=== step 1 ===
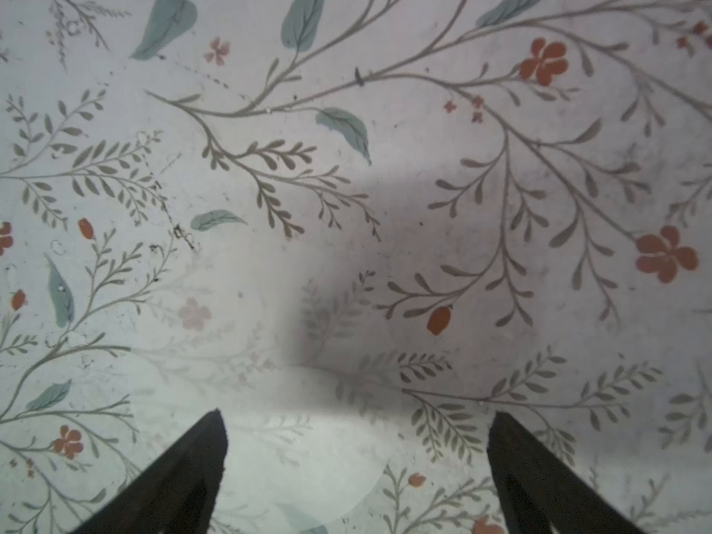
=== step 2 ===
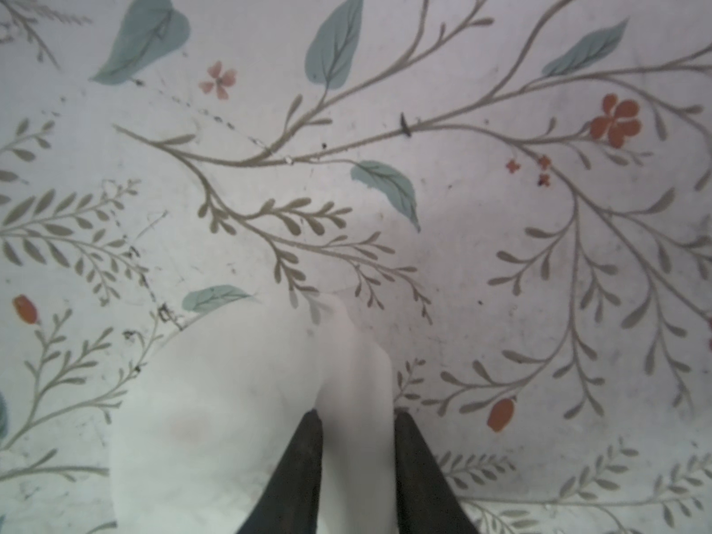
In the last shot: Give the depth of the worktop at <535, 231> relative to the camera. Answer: Its depth is about 96 millimeters.
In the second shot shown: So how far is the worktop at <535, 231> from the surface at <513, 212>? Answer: They're about 9 millimeters apart.
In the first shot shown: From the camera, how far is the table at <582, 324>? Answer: It's roughly 109 millimeters from the lens.
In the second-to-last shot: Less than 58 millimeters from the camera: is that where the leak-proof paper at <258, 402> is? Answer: no
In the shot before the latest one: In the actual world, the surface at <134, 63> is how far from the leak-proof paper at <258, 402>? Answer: Just about 146 millimeters.
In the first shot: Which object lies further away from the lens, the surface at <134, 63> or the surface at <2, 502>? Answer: The surface at <2, 502> is more distant.
